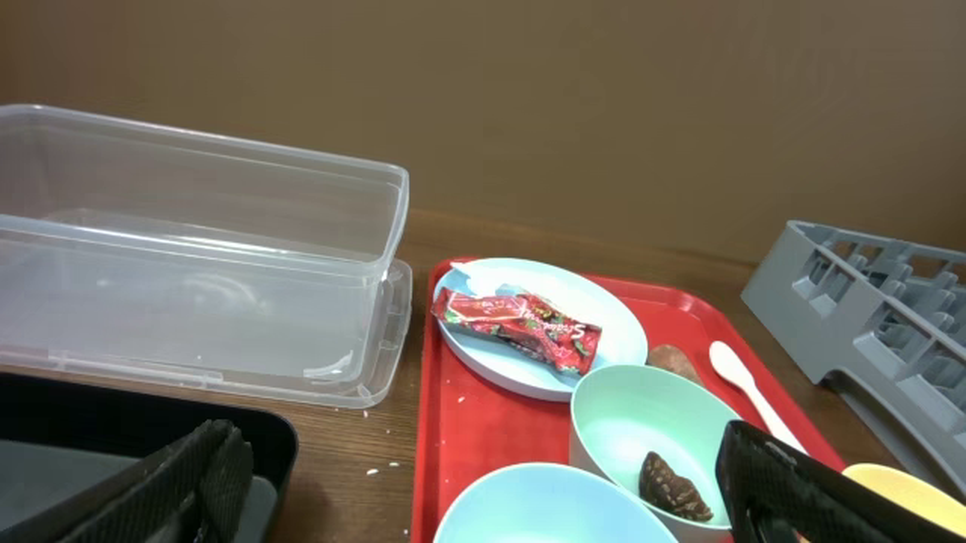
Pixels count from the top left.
Suppose the gripper extends 9cm forward. Do the fingertips end up beyond the point level with the dark food scrap located at (x=669, y=490)? Yes or no?
No

Is the direct distance between the red tray located at (x=491, y=429) and the gripper's fingertips at most 10cm? Yes or no?
No

would sliding the black tray located at (x=79, y=429) to the right take it further from the gripper? Yes or no?
No

Should the gripper translate right or left in the image frame to decrease separation from the dark food scrap located at (x=669, y=490)?
Right

